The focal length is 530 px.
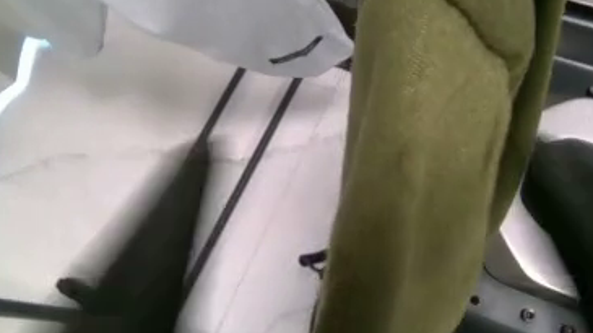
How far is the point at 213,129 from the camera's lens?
1265mm

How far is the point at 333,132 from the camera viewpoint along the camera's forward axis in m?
1.192

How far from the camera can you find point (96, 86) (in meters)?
1.385

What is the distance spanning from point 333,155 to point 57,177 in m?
0.685

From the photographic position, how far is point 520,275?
1.082 ft

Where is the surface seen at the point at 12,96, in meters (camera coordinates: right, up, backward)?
(-0.748, 0.185, -1.427)

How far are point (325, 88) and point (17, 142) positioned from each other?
80.4cm

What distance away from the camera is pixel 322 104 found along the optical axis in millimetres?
1224

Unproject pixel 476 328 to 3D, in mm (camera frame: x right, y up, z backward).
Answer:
(116, -104, -329)

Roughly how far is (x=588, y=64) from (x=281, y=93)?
924 millimetres

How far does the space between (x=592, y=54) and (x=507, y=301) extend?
0.189 meters

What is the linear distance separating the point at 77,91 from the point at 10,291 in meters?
0.513

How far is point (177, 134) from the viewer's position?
128.2 centimetres

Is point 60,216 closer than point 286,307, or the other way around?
point 286,307

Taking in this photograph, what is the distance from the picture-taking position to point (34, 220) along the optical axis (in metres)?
1.290

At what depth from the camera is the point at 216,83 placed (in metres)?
1.306

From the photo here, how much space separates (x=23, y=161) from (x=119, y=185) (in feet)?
0.935

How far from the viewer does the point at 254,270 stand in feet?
3.678

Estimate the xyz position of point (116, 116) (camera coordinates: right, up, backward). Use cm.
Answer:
(-44.6, 12.6, -134.1)
